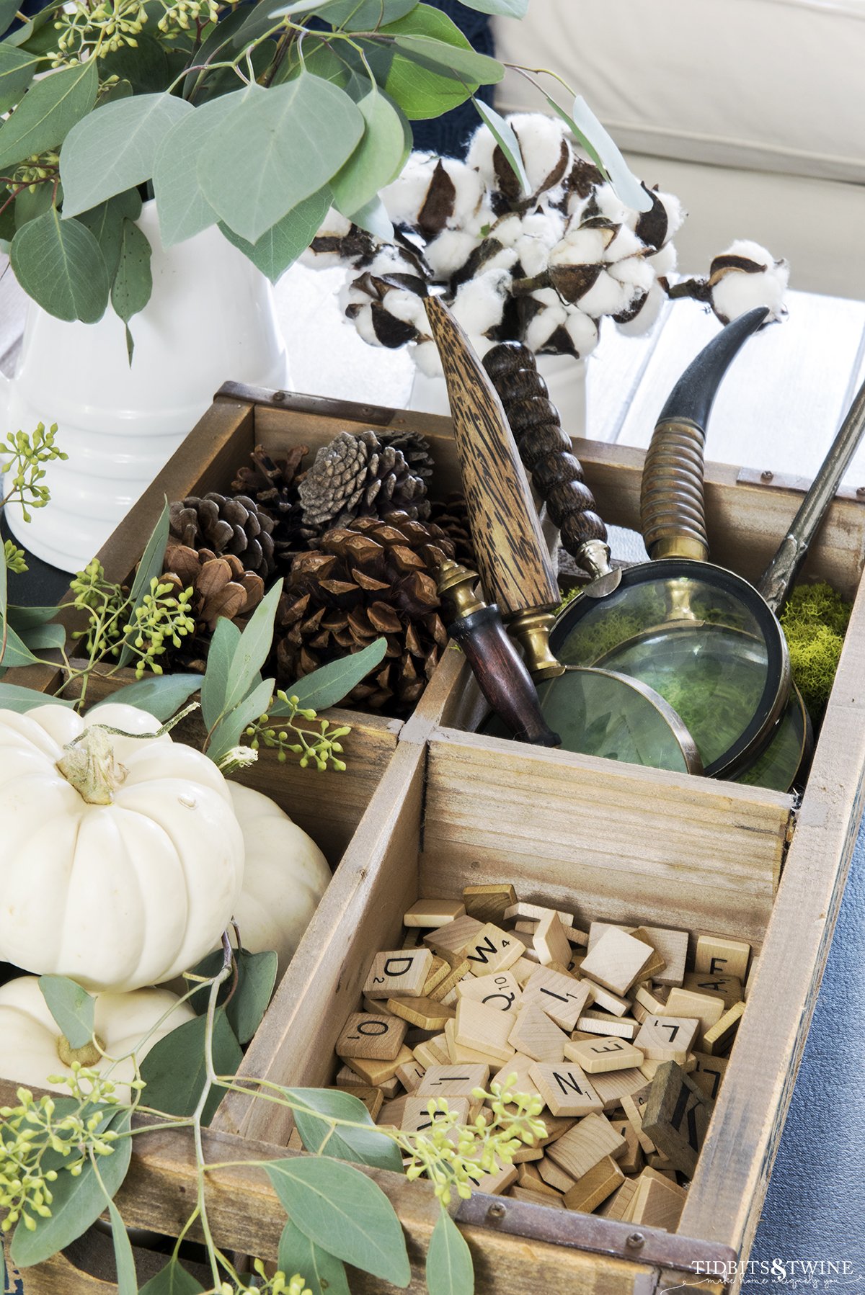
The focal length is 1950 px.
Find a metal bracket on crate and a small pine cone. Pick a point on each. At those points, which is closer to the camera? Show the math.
Metal bracket on crate: at (597, 1236), depth ~ 46.9 cm
Small pine cone: at (367, 608), depth ~ 65.5 cm
Compare the depths: 46.9 < 65.5
Answer: metal bracket on crate
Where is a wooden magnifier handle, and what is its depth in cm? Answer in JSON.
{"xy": [493, 478], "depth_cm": 66.4}
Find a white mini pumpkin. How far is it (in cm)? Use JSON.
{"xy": [275, 876], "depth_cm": 59.5}
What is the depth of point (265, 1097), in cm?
49.7
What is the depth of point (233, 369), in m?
0.771
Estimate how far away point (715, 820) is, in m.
0.597
